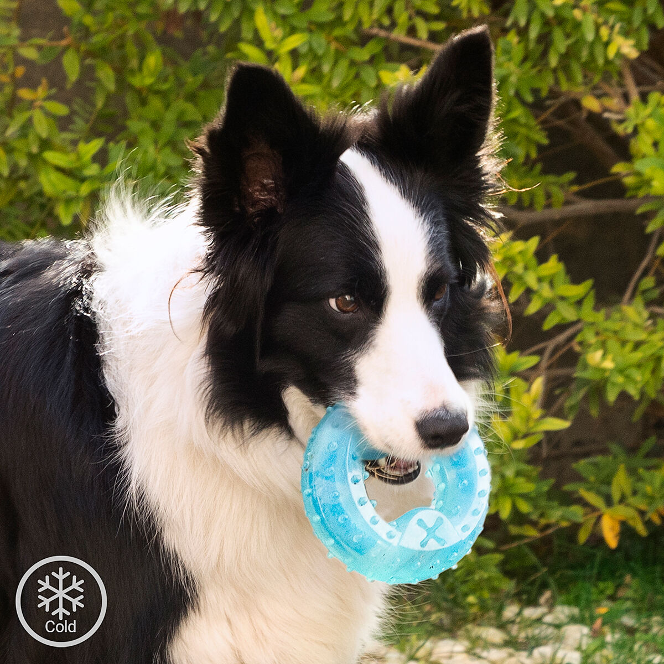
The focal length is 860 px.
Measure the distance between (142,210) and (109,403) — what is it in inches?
25.8

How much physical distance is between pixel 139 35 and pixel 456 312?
7.41ft

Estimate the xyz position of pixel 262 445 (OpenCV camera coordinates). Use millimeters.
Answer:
(-187, 303, 2293)

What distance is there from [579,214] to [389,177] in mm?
2479

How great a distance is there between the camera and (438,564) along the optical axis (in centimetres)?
215

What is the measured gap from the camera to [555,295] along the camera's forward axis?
352 centimetres

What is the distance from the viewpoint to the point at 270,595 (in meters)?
2.31

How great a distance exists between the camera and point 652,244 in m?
4.08

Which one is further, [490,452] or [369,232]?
[490,452]

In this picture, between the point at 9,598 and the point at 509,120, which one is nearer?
the point at 9,598

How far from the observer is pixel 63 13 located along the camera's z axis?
155 inches

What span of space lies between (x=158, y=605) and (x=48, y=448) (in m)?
0.50

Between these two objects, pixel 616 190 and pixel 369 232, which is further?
pixel 616 190

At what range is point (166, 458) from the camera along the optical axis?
2271 millimetres

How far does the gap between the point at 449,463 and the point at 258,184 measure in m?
0.89

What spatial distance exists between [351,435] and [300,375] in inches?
8.3

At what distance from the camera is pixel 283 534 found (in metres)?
2.36

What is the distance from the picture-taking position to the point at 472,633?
3.67 meters

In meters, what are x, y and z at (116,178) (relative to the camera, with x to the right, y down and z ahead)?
(-0.89, -0.63, 3.53)

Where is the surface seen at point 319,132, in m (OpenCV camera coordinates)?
(-0.03, -0.50, 2.15)

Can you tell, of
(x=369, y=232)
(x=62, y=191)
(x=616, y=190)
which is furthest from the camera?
(x=616, y=190)

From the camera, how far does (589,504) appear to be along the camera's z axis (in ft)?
15.3

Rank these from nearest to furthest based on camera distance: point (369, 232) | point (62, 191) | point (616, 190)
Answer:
point (369, 232) < point (62, 191) < point (616, 190)
